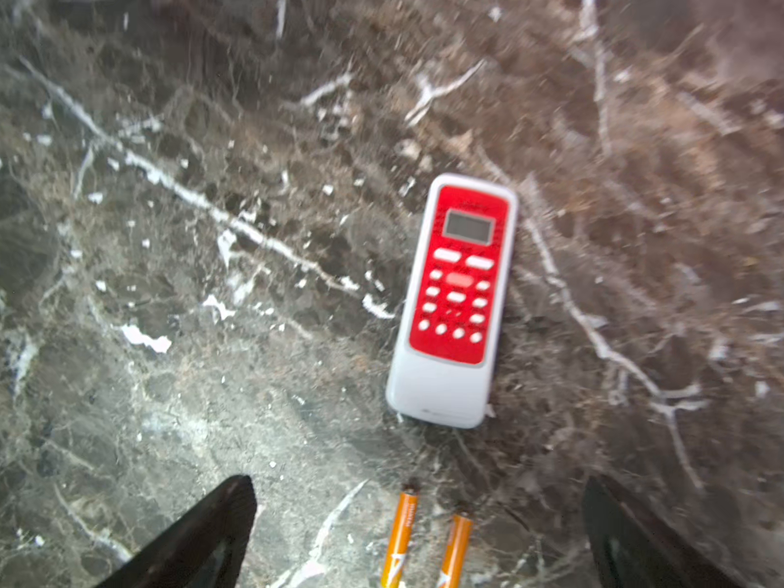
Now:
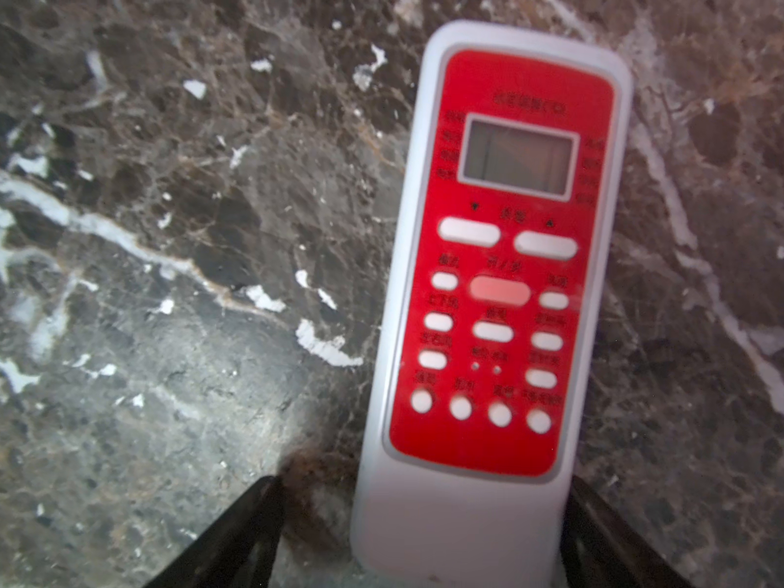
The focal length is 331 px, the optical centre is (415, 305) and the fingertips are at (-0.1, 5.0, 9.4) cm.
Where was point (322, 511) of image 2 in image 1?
[367, 391]
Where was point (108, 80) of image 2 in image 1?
[289, 183]
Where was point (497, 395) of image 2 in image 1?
[457, 325]
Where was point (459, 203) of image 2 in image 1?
[443, 243]
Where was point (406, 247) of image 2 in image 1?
[420, 260]
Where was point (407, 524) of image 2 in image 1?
[413, 384]
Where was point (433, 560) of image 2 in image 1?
[425, 403]
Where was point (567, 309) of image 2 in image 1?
[488, 289]
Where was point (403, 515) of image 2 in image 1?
[411, 380]
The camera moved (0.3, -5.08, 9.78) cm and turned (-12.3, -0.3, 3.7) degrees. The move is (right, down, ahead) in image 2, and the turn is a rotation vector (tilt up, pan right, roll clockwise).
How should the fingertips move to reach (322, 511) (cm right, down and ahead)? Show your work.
Same point in image 1: (367, 391)
Lens distortion: small
Corrected for the turn = (367, 391) rotated by (12.3, 0.3, -3.7) degrees = (374, 321)
Parallax in y = 321 - 511 = -190 px
Pixels from centre = 321 - 305 = 16 px
Depth = (focal length · move down - pixels from centre · move ahead) / parallax = (331 · (-5.08) - 16 · 9.78) / (-190) = (-1681.48 - 156.48) / (-190) = -1837.96 / (-190) = 9.7 cm
Right of the camera ≈ -2.7 cm
Down from the camera ≈ 5.6 cm
Offset = (right, down, depth) - fingertips = (-2.7, 5.6, 9.7) - (-0.1, 5.0, 9.4) = (-2.6, 0.6, 0.3) cm
Is that point where the fingertips would close? maybe
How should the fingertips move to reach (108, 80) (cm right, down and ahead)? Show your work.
Same point in image 1: (289, 183)
Lens distortion: small
Corrected for the turn = (289, 183) rotated by (12.3, 0.3, -3.7) degrees = (266, 104)
Parallax in x = 266 - 108 = 158 px
Pixels from centre = 266 - 415 = -149 px
Depth = (focal length · move right - pixels from centre · move ahead) / parallax = (331 · 0.3 - (-149) · 9.78) / 158 = (99.3 - (-1457.22)) / 158 = 1556.52 / 158 = 9.9 cm
Right of the camera ≈ -9.2 cm
Down from the camera ≈ -6.3 cm
Offset = (right, down, depth) - fingertips = (-9.2, -6.3, 9.9) - (-0.1, 5.0, 9.4) = (-9.1, -11.3, 0.5) cm
Is that point where the fingertips would close? no
